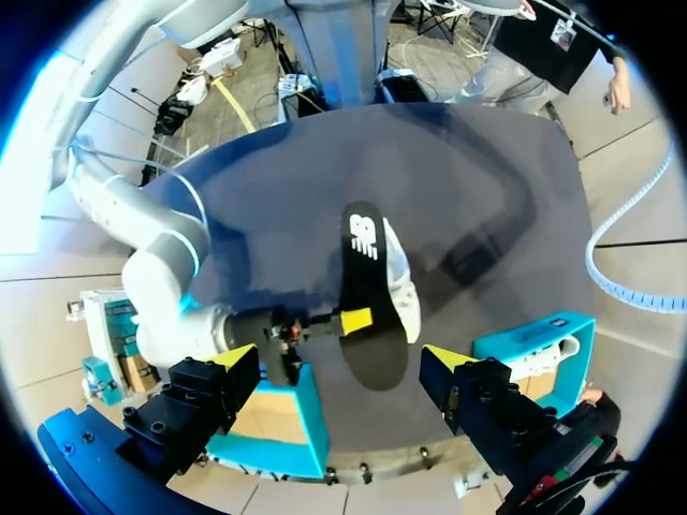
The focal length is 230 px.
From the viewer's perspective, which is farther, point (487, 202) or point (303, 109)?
point (303, 109)

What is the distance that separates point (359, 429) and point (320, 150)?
0.751 metres

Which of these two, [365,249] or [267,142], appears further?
[267,142]

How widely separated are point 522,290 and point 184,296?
730 mm

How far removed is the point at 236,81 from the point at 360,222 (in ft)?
7.199

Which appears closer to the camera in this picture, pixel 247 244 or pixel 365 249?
pixel 365 249

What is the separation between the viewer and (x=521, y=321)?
45.2 centimetres

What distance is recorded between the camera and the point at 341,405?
51.2 cm

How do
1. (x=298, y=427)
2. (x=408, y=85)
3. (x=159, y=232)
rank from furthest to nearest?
(x=408, y=85), (x=298, y=427), (x=159, y=232)

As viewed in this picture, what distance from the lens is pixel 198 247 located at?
0.312 metres

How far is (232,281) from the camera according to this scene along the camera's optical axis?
0.547 metres

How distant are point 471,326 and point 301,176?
1.830 feet

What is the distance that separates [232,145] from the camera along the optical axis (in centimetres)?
54.9

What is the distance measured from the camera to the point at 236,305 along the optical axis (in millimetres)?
545

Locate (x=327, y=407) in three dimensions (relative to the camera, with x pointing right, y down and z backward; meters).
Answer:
(-0.036, 0.384, -0.517)

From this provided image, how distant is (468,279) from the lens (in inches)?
18.73

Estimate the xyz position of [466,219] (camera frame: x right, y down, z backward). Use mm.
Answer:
(297, -104, -476)

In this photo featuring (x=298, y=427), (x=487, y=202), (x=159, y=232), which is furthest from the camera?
(x=298, y=427)

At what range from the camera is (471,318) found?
1.552ft

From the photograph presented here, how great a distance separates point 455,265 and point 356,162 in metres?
0.337

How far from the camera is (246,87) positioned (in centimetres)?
138.7

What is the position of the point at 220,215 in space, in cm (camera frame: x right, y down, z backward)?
(-33.2, -13.2, -55.2)

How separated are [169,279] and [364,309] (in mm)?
265
